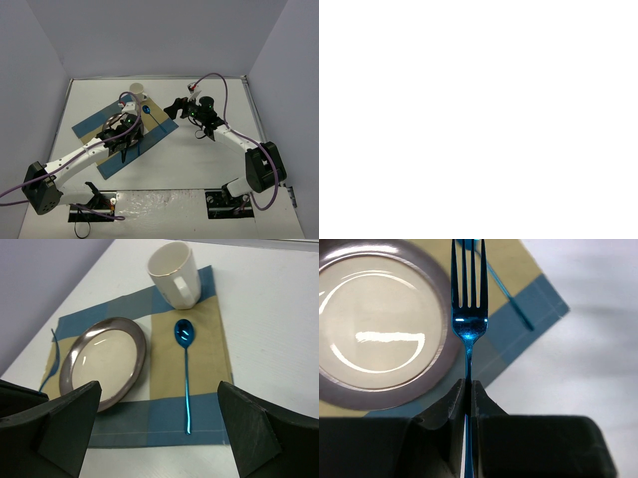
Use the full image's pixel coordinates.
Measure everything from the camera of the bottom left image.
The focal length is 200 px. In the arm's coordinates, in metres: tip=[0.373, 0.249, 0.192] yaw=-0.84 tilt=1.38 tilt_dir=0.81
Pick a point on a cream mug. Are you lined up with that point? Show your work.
Cream mug: pixel (174, 274)
Going straight down, the gripper lands at: (206, 426)
Offset right in the picture: about -0.004 m
Offset up in the picture: about 0.223 m
Picture right, in the arm's axes = (cos(yaw), sin(yaw)) = (cos(-0.84), sin(-0.84)) = (0.667, -0.745)
Picture up, in the arm's axes = (-sin(yaw), cos(yaw)) = (0.745, 0.667)
Move = offset right * picture right + offset up * picture up = -0.004 * (0.667, -0.745) + 0.223 * (0.745, 0.667) = (0.163, 0.152) m
Target = tip + move = (0.373, 0.249) + (0.163, 0.152) = (0.536, 0.401) m
Length of the move = sqrt(0.163^2 + 0.152^2) = 0.223 m
Lined up (within 0.02 m)? 0.223 >= 0.02, so no
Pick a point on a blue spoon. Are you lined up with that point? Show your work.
Blue spoon: pixel (186, 378)
Going straight down, the gripper lands at: (206, 426)
Offset right in the picture: about -0.026 m
Offset up in the picture: about 0.082 m
Picture right, in the arm's axes = (cos(yaw), sin(yaw)) = (cos(-0.84), sin(-0.84)) = (0.667, -0.745)
Picture up, in the arm's axes = (-sin(yaw), cos(yaw)) = (0.745, 0.667)
Move = offset right * picture right + offset up * picture up = -0.026 * (0.667, -0.745) + 0.082 * (0.745, 0.667) = (0.044, 0.074) m
Target = tip + move = (0.373, 0.249) + (0.044, 0.074) = (0.417, 0.323) m
Length of the move = sqrt(0.044^2 + 0.074^2) = 0.086 m
Lined up (within 0.02 m)? 0.086 >= 0.02, so no
